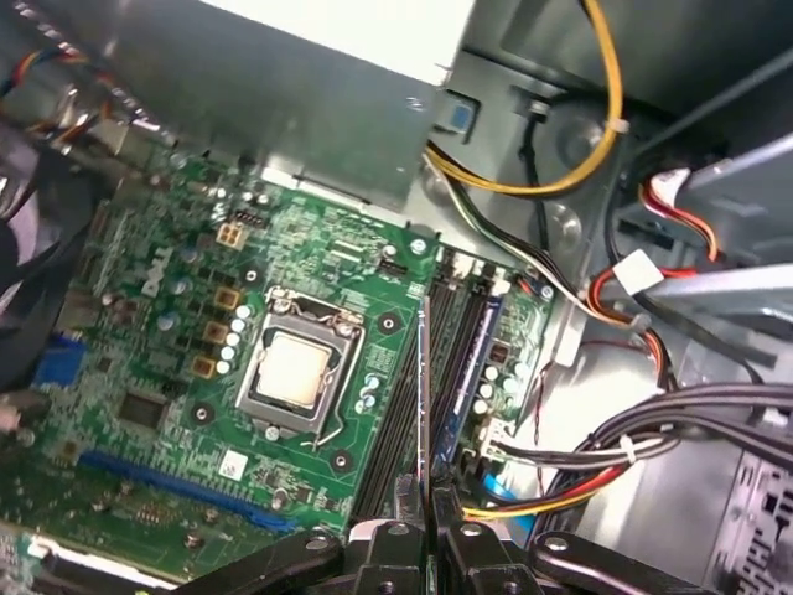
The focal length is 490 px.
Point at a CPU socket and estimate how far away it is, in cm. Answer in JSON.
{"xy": [310, 340], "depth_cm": 25.0}
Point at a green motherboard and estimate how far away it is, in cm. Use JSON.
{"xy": [238, 321], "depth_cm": 24.6}
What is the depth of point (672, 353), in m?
0.241
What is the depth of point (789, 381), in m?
0.224
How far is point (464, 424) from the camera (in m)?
0.243
